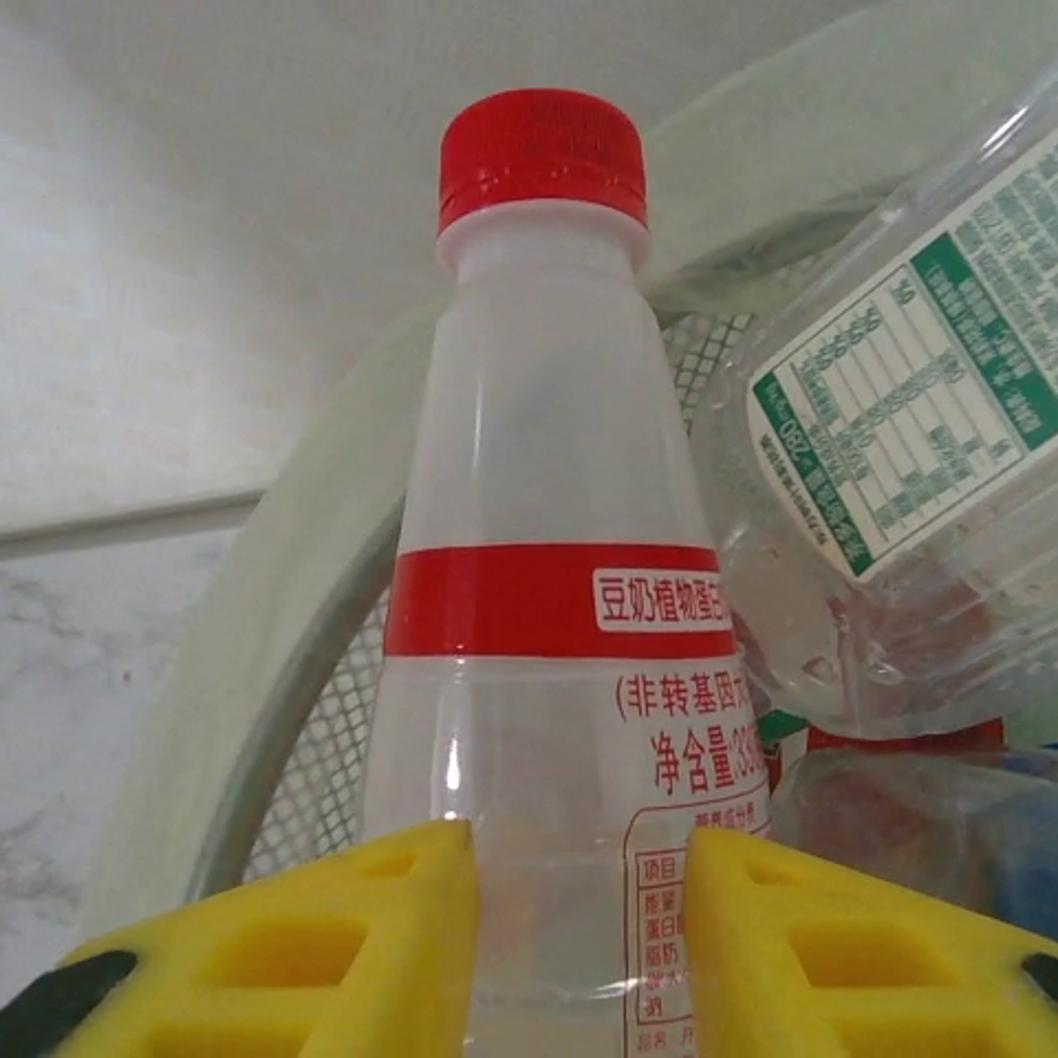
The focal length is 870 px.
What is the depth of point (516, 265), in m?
0.113
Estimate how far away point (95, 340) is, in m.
0.403
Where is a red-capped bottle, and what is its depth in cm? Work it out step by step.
Location: (536, 441)
Endpoints: (395, 563), (722, 589)
Apparent size = √((722 - 395)² + (589 - 563)²) = 328 px
Real size ≈ 4.2 cm
Distance from the camera = focal length · real size / apparent size = 870 · 4.2 / 328 = 11.1 cm
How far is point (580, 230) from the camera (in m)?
0.114
